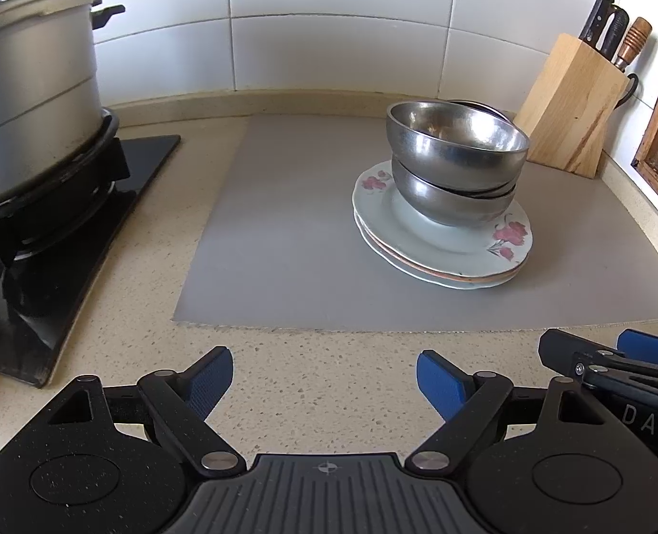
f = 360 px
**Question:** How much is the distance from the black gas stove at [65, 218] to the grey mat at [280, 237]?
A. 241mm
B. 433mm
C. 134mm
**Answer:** A. 241mm

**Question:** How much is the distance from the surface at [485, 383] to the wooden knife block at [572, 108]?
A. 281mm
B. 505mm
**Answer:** B. 505mm

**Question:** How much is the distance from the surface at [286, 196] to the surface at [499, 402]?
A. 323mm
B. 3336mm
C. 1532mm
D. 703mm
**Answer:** A. 323mm

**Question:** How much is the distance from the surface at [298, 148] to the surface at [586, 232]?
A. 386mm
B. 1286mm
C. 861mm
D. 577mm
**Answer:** A. 386mm

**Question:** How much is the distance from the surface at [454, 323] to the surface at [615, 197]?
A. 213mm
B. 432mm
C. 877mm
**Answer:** B. 432mm

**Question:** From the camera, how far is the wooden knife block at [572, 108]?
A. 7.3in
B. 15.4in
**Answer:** B. 15.4in

